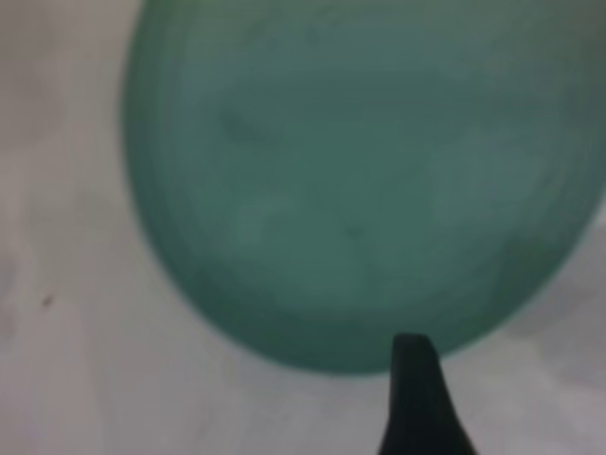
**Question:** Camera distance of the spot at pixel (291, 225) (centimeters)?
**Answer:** 26 cm.

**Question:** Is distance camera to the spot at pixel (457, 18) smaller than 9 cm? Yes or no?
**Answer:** No.

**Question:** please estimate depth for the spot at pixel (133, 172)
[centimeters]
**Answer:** 29 cm.

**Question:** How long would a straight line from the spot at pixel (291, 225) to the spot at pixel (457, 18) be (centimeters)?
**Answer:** 11 cm.

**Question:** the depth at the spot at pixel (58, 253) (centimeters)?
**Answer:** 33 cm.

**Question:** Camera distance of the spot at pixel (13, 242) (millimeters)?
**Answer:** 348 mm.

